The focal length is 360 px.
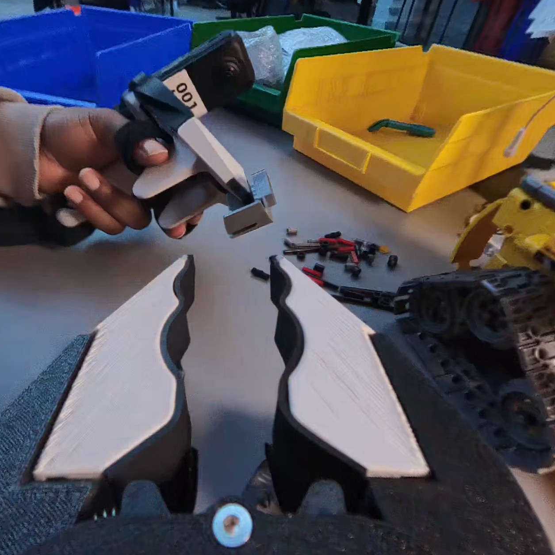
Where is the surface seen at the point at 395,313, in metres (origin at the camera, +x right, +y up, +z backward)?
(0.084, -0.028, -0.274)

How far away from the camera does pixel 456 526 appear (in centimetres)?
5.7

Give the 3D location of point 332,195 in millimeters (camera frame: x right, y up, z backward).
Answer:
(58, 90, -415)

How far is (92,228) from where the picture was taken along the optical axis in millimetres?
288

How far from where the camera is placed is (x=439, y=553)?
0.053 metres

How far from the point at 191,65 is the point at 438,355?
28.4 cm

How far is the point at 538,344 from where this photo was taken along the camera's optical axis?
0.190 metres

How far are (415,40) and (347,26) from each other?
5559 mm

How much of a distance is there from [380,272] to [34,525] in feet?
0.990

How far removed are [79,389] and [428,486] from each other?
7.0 centimetres

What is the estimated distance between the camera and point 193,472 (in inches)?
6.81

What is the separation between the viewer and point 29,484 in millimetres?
54

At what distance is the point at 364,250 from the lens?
33.8 cm

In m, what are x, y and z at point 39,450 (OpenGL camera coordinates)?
(-0.044, -0.032, -0.059)

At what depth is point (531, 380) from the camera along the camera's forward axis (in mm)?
183

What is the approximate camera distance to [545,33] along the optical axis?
325 mm
